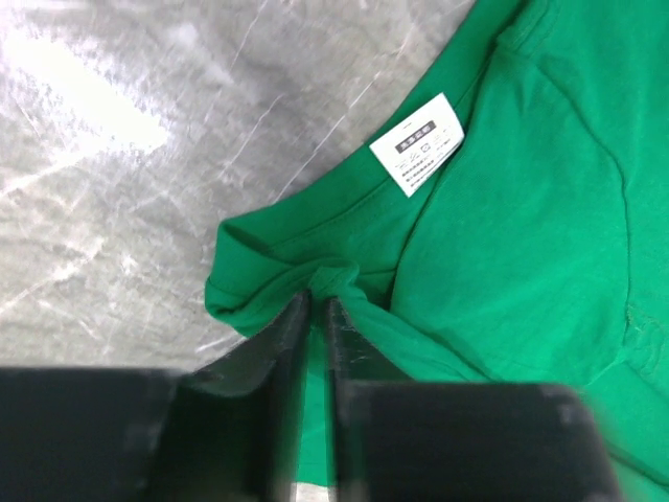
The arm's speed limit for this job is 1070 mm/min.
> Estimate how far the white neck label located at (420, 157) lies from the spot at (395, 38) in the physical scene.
0.042 m
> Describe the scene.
A green piece of fabric, which looks like a garment, lies on a scratched grey surface. A small white label with dark print is attached to it. Dark, blurry gripper fingers reach in from the bottom edge and meet at a fold of the fabric.
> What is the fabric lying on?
The green fabric is lying on a scratched grey surface.
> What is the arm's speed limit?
The arm's speed limit is 1070 mm/min.
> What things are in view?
A green cloth item with a white printed label, a scratched grey surface and a dark gripper are in view.
